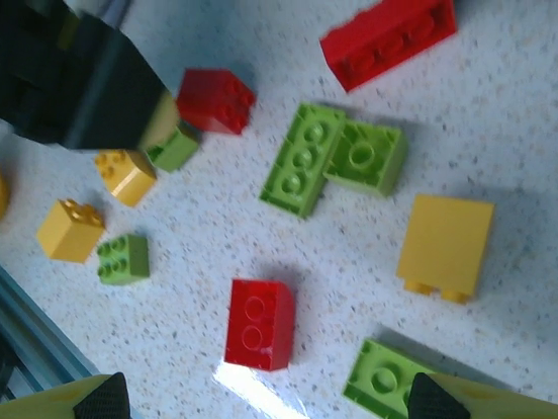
### Sighting down the gripper, is the yellow-orange lego at (126, 172) within 5 centimeters of that line? Yes or no?
No

### The red lego at (389, 32) is the target. How far do I shift sideways and vertically to align? Answer in a sentence.
Adjust 6.2 centimeters right and 8.1 centimeters up.

### What is the Euclidean distance from the gripper fingertips to the yellow lego at (444, 248)? Answer in a sentence.
I estimate 10.9 centimeters.

### Give the along-axis distance from the fingertip plane to the yellow-orange lego at (126, 172). Tell me briefly.
22.3 centimeters from the fingertips.

### How far to go forward till I'm level with the red lego at (389, 32)? Tell me briefly.
The red lego at (389, 32): 15.7 centimeters.

